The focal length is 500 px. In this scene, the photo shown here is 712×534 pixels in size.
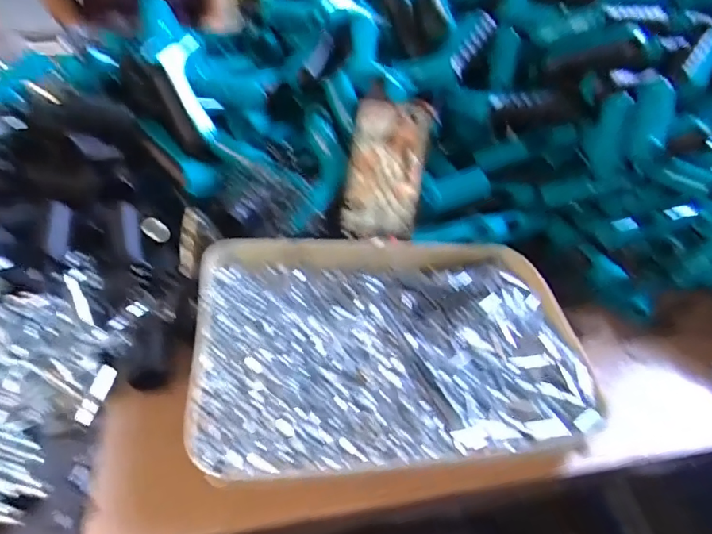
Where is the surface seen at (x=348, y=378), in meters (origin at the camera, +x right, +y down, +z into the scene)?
(-0.007, 0.088, 0.395)

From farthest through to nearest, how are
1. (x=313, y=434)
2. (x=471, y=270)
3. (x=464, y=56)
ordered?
(x=464, y=56)
(x=471, y=270)
(x=313, y=434)

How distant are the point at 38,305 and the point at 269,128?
312mm

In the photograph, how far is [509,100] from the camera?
57.0cm

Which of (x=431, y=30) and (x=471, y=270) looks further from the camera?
(x=431, y=30)

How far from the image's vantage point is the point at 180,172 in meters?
0.542

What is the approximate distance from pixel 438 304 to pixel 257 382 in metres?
0.195

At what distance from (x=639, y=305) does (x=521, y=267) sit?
0.145 metres

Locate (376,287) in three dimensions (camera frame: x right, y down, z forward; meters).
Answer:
(0.020, 0.021, 0.502)

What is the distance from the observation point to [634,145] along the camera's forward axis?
0.543 metres

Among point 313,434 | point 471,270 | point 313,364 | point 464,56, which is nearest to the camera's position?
point 313,434

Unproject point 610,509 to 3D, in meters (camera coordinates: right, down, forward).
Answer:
(0.318, 0.303, 0.632)

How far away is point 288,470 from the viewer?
0.341 metres

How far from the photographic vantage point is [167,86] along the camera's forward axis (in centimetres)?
54.9

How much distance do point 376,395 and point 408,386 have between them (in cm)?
2.8

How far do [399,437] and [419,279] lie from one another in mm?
190

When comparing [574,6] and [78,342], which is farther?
[574,6]

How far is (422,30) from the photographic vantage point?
0.645 metres

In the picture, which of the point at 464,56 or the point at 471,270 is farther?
the point at 464,56

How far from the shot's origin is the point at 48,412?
39.7 centimetres

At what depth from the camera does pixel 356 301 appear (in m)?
0.481

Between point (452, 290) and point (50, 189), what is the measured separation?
16.80 inches

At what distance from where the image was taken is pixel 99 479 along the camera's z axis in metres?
0.367
